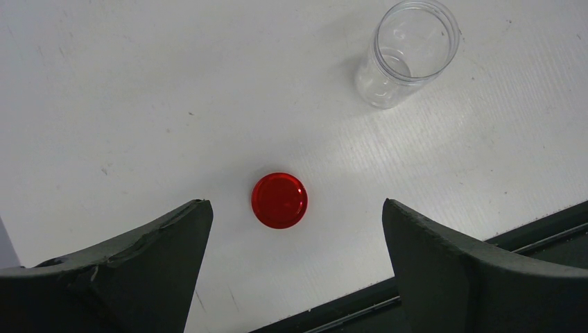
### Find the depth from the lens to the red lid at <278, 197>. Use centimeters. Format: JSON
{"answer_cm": 34.8}

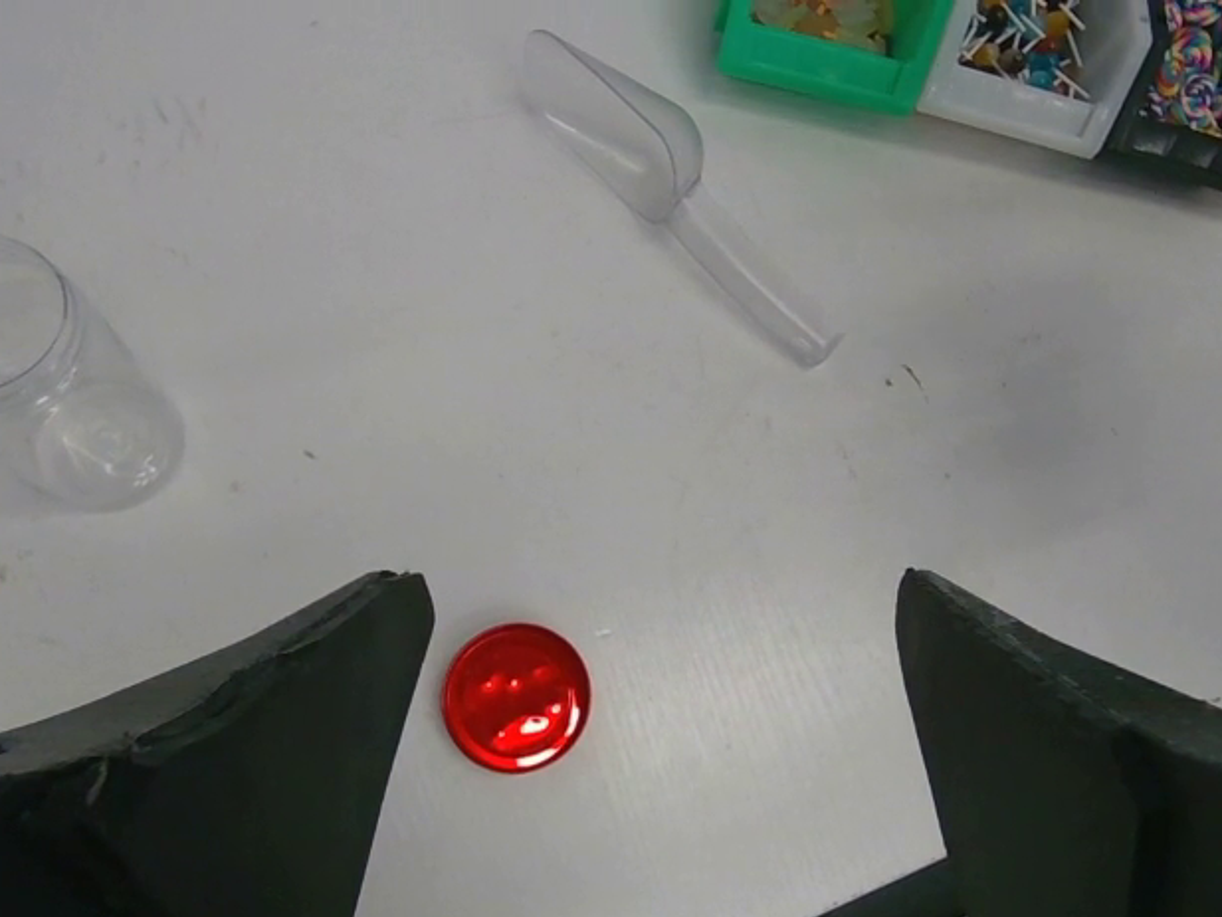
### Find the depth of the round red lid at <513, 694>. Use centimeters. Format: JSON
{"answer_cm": 37.8}

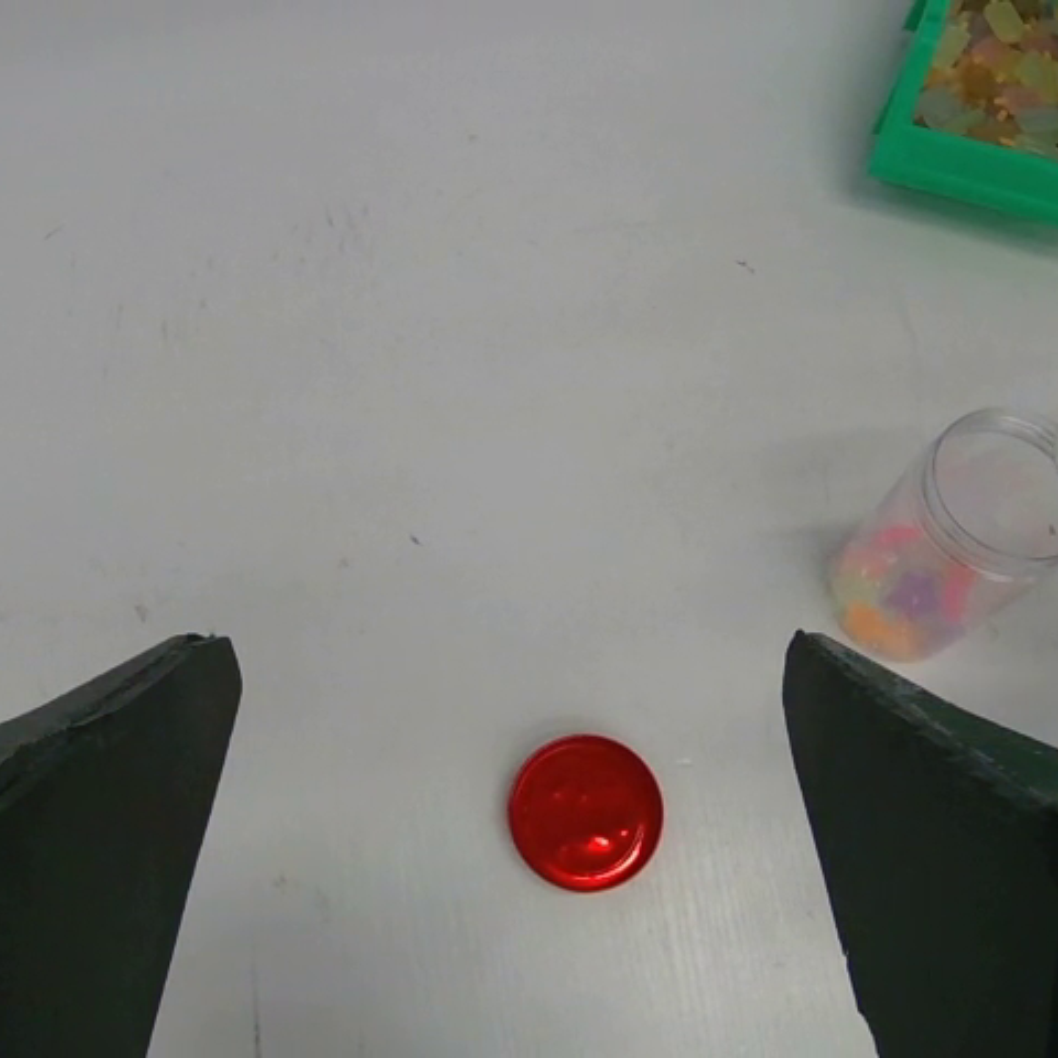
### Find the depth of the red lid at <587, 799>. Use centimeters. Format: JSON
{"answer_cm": 40.0}

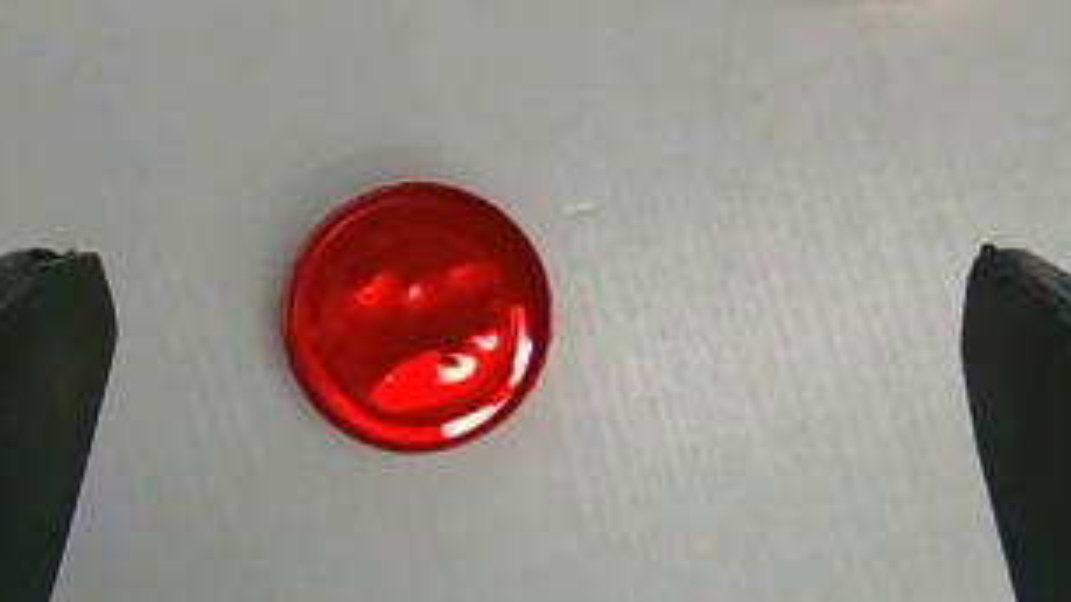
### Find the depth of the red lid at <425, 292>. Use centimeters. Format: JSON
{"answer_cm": 36.9}

